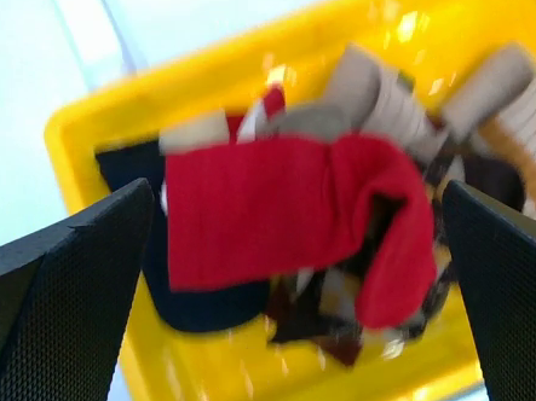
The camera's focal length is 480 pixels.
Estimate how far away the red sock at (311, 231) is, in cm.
25.6
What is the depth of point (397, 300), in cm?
24.5
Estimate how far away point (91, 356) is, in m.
0.11
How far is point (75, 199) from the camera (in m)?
0.28
